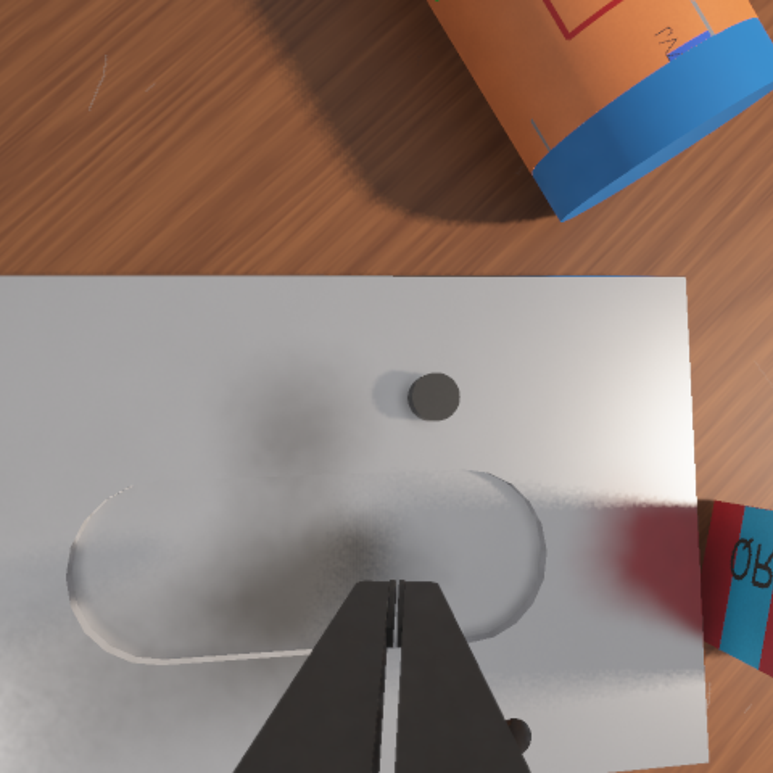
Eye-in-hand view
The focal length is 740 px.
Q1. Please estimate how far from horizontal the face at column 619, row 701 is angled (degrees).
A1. around 0°

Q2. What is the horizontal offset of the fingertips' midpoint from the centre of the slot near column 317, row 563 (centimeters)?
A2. around 1.5 centimeters

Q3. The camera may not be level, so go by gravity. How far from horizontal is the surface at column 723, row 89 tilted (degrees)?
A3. around 2°

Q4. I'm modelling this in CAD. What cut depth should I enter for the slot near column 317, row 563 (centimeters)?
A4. around 0.5 centimeters

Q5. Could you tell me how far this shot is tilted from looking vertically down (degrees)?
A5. around 7°

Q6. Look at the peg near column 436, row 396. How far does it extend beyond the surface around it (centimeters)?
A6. around 0.8 centimeters

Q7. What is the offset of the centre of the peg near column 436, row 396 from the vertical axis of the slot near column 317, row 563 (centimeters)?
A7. around 5.2 centimeters

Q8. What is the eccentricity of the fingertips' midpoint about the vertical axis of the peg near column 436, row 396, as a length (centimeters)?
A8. around 4.3 centimeters

